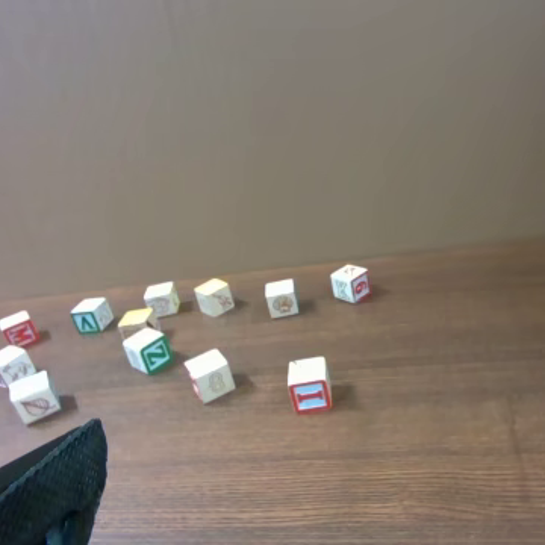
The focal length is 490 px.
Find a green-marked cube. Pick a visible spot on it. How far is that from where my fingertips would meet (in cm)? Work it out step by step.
Where the fingertips would meet: pixel (342, 451), depth ≈ 9.5 cm
Green-marked cube: pixel (91, 312), depth ≈ 55.6 cm
Ahead = object depth - fingertip depth = 55.6 - 9.5 = 46.1 cm
Right of the fingertips ≈ -28.6 cm
Down from the fingertips ≈ 1.2 cm
Total distance = √(ahead² + right² + down²) = √(46.1² + (-28.6)² + 1.2²) = 54.3 cm
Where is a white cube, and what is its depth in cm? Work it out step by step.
Location: (208, 368)
Edges: (202, 355), (219, 397)
Size in the image = √((219 - 202)² + (397 - 355)²) = 45 px
Real size ≈ 3.9 cm
Distance = focal length · real size / size in the image = 490 · 3.9 / 45 = 42.5 cm
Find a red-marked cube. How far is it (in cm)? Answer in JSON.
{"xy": [17, 326], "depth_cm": 55.5}
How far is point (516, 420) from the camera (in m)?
0.34
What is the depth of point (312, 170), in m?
0.60
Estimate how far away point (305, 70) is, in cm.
54.7
